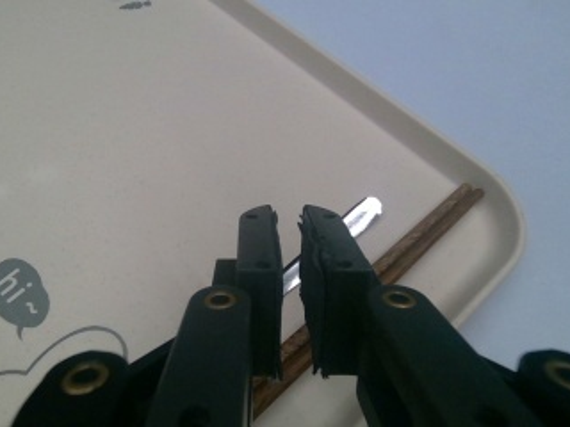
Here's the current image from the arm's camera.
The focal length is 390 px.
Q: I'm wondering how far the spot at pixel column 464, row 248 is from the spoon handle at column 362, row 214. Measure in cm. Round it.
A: around 4 centimetres
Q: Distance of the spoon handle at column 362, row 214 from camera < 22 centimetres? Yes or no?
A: yes
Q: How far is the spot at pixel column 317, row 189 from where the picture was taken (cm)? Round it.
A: around 18 centimetres
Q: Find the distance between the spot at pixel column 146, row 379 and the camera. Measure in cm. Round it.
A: around 6 centimetres
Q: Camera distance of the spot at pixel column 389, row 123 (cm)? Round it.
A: around 20 centimetres
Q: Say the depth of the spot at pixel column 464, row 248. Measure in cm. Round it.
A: around 17 centimetres
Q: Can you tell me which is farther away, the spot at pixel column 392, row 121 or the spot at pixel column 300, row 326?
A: the spot at pixel column 392, row 121
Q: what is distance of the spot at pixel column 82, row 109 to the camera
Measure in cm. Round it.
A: around 19 centimetres
